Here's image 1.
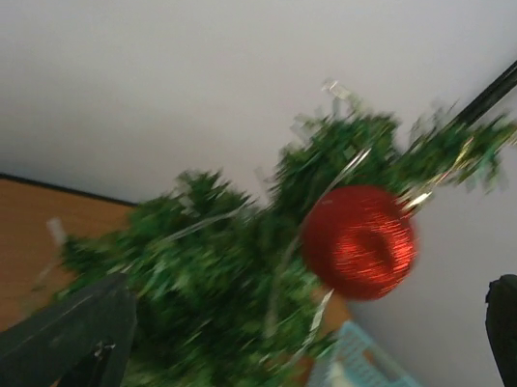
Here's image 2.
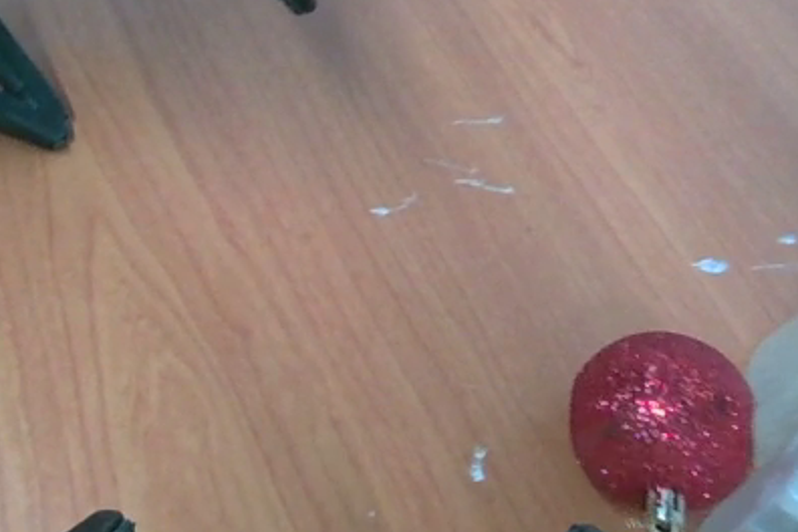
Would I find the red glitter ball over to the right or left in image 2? Right.
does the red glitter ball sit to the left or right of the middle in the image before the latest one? Right.
